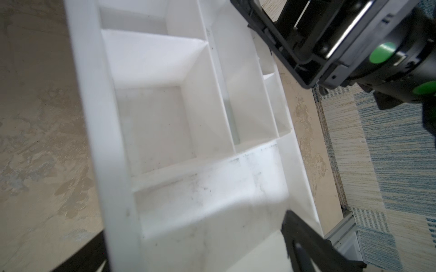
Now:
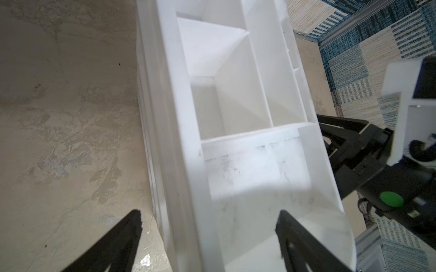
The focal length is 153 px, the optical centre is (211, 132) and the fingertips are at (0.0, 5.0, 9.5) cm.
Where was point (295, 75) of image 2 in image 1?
[265, 84]
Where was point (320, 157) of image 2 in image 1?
[296, 166]
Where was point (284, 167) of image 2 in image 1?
[260, 178]
